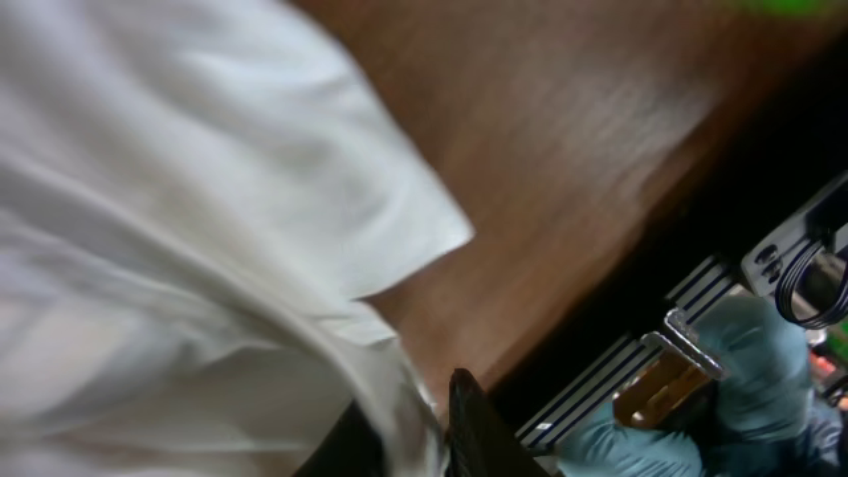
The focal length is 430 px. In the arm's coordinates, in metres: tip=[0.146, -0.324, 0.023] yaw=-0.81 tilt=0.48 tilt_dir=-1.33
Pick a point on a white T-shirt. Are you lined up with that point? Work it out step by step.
White T-shirt: at (174, 225)
Spot straight below the gripper: (371, 288)
Error right in the picture ~ -0.038 m
Error up in the picture ~ 0.035 m
Picture right, in the arm's axes = (cos(yaw), sin(yaw)) = (cos(-0.81), sin(-0.81)) = (0.689, -0.724)
Picture up, in the arm's axes = (-sin(yaw), cos(yaw)) = (0.724, 0.689)
Move = error right * picture right + error up * picture up = -0.038 * (0.689, -0.724) + 0.035 * (0.724, 0.689) = (-0.001, 0.052) m
New position = tip + move = (0.146, -0.324) + (-0.001, 0.052) = (0.145, -0.272) m
Length of the move = sqrt((-0.001)**2 + 0.052**2) = 0.052 m
Lined up (within 0.02 m)? 0.052 >= 0.02, so no
